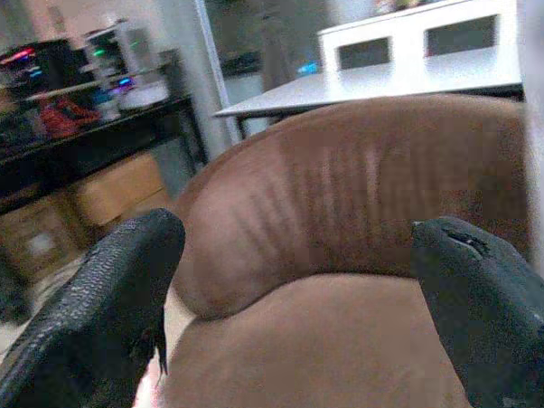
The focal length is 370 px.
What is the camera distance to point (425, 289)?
0.096 meters

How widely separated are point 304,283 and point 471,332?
0.789 metres

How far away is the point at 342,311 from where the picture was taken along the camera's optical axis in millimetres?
718

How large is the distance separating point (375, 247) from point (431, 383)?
30.8cm

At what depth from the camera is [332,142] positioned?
821mm

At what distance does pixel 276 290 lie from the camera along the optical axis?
0.851 metres

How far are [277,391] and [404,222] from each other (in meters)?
0.405

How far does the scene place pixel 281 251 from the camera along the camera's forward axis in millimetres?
842

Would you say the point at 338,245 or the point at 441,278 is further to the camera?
the point at 338,245

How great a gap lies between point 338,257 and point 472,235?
0.772 metres

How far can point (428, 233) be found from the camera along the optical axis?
3.60 inches

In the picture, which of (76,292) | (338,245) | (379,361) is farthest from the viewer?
(338,245)

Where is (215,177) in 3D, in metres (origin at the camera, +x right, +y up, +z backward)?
(-0.129, 0.059, -0.828)

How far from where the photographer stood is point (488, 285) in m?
0.069

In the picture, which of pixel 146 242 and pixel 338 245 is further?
pixel 338 245

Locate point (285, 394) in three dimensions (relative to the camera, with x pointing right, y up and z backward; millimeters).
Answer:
(20, -293, -563)

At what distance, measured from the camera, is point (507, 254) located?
0.242 ft

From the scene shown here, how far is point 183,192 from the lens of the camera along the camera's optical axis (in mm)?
834

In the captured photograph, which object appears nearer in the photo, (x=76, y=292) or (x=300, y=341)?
(x=76, y=292)

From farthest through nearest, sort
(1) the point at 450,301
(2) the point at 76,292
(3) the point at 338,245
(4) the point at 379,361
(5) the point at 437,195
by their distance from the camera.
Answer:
(3) the point at 338,245, (5) the point at 437,195, (4) the point at 379,361, (1) the point at 450,301, (2) the point at 76,292

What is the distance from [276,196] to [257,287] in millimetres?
209

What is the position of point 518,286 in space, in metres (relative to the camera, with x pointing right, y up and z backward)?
(0.044, -0.015, -0.066)

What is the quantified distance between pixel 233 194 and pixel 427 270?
733mm
